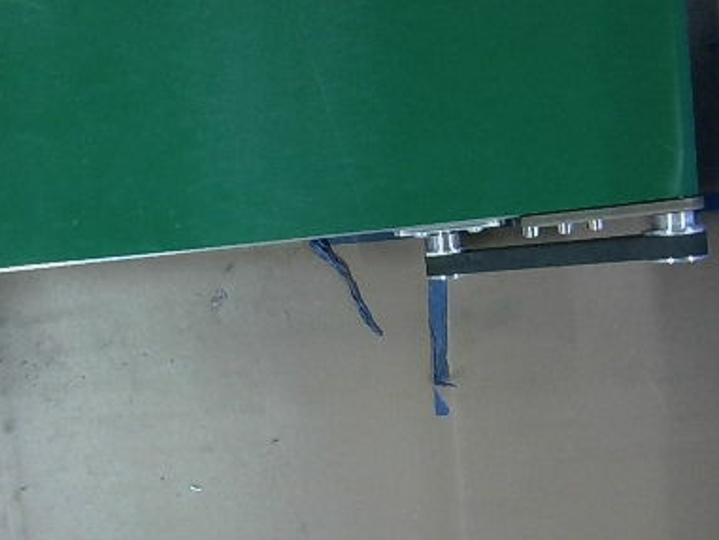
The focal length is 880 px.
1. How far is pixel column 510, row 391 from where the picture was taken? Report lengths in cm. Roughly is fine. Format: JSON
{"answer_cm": 47}
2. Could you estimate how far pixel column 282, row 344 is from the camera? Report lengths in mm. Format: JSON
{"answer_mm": 474}
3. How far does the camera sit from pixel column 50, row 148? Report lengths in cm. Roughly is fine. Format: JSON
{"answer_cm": 40}
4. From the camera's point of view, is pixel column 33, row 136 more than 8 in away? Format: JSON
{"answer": true}
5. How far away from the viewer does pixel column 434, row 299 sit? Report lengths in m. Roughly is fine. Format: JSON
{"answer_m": 0.47}
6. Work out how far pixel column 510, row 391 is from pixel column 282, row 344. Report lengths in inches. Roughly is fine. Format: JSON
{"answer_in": 5}
